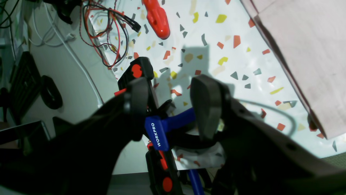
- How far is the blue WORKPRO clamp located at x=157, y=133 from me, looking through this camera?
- 23.6 cm, roughly.
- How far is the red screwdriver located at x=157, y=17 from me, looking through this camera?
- 19.8 cm, roughly.
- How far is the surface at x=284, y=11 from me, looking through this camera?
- 14.5 cm, roughly.
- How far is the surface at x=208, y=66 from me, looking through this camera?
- 19.9 cm, roughly.
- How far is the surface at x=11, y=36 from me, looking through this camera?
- 56.4 cm, roughly.
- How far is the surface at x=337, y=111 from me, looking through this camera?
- 13.9 cm, roughly.
